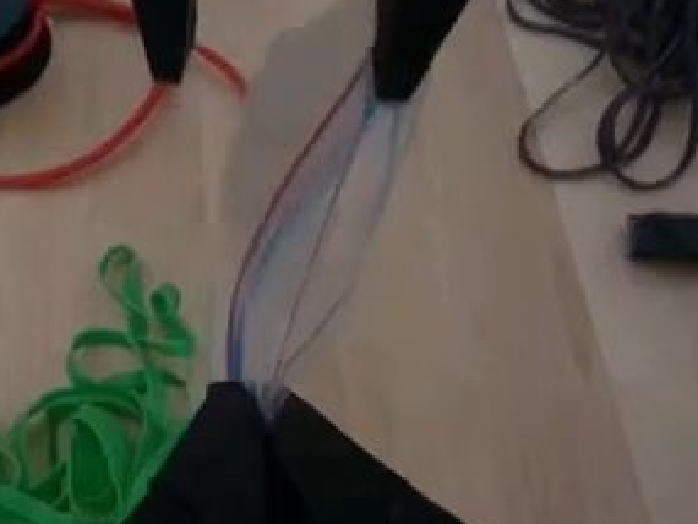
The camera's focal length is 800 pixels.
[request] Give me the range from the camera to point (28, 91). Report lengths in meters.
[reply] 0.330 m
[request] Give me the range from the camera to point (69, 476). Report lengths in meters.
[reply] 0.237 m
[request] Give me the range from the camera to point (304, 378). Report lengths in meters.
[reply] 0.274 m
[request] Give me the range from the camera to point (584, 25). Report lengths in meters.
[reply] 0.347 m
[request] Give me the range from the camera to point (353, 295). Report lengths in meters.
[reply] 0.288 m
